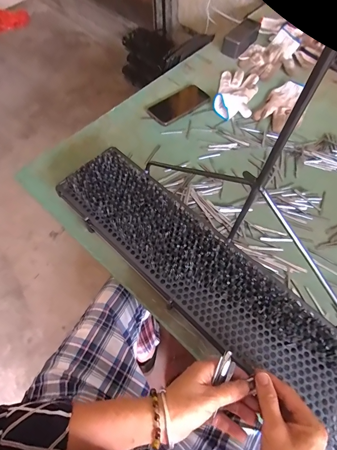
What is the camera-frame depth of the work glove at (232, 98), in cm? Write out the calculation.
Edge pixels: (240, 69), (227, 120)
Real span across the line of sight: about 14.0 cm
Span in the image = sqrt((240 - 227)^2 + (120 - 69)^2) = 53 px
Focal length: about 280 px
Distance = focal length * real span / span in the image = 280 * 14.0 / 53 = 74.0 cm
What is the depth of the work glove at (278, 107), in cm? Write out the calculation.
Edge pixels: (297, 83), (272, 131)
Real span across the line of sight: about 13.8 cm
Span in the image = sqrt((297 - 272)^2 + (131 - 83)^2) = 54 px
Distance = focal length * real span / span in the image = 280 * 13.8 / 54 = 71.6 cm
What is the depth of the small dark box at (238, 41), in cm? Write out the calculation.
Edge pixels: (223, 54), (258, 21)
Real span across the line of sight: about 14.0 cm
Span in the image = sqrt((258 - 223)^2 + (54 - 21)^2) = 48 px
Distance = focal length * real span / span in the image = 280 * 14.0 / 48 = 81.7 cm
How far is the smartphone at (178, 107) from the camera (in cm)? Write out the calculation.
Edge pixels: (153, 118), (203, 91)
Real span across the line of sight: about 14.6 cm
Span in the image = sqrt((203 - 153)^2 + (118 - 91)^2) = 57 px
Distance = focal length * real span / span in the image = 280 * 14.6 / 57 = 71.7 cm
